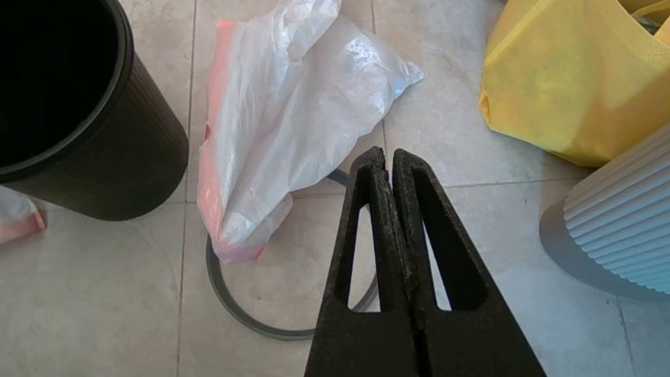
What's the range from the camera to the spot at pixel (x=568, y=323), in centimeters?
Around 64.1 cm.
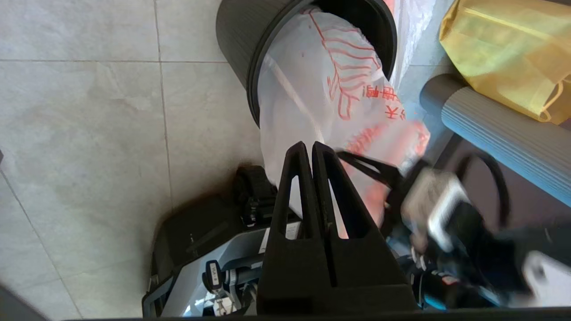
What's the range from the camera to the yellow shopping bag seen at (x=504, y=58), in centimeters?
Around 75.5 cm.
